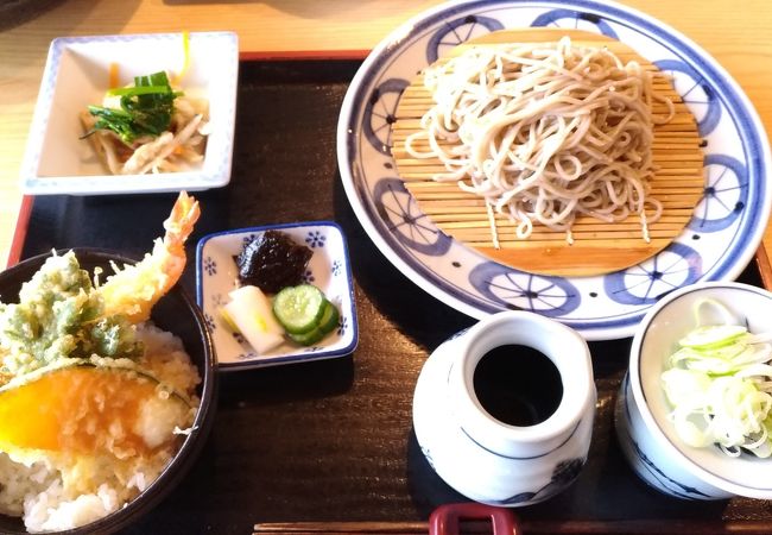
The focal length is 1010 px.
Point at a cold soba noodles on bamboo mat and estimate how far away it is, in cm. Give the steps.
Location: (550, 150)
Edges: (398, 117), (702, 186)
Size in the image = √((702 - 398)² + (186 - 117)²) = 312 px
Physical size ≈ 17.9 cm
Distance from the camera = focal length · physical size / size in the image = 1010 · 17.9 / 312 = 57.9 cm
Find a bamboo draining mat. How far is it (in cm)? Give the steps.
Location: (584, 231)
Edges: (399, 171), (701, 195)
Size in the image = √((701 - 399)² + (195 - 171)²) = 303 px
Physical size ≈ 17.0 cm
Distance from the camera = focal length · physical size / size in the image = 1010 · 17.0 / 303 = 56.7 cm
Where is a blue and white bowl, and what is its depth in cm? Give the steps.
Location: (316, 274)
Edges: (196, 294), (353, 290)
Size in the image = √((353 - 196)² + (294 - 290)²) = 157 px
Physical size ≈ 8.2 cm
Distance from the camera = focal length · physical size / size in the image = 1010 · 8.2 / 157 = 52.8 cm
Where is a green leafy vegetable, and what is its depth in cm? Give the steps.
Location: (138, 108)
Edges: (83, 136), (179, 92)
Size in the image = √((179 - 83)² + (136 - 92)²) = 106 px
Physical size ≈ 6.1 cm
Distance from the camera = focal length · physical size / size in the image = 1010 · 6.1 / 106 = 58.1 cm
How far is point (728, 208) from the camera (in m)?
0.560
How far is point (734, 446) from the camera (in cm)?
43.9
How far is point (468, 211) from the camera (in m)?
0.571
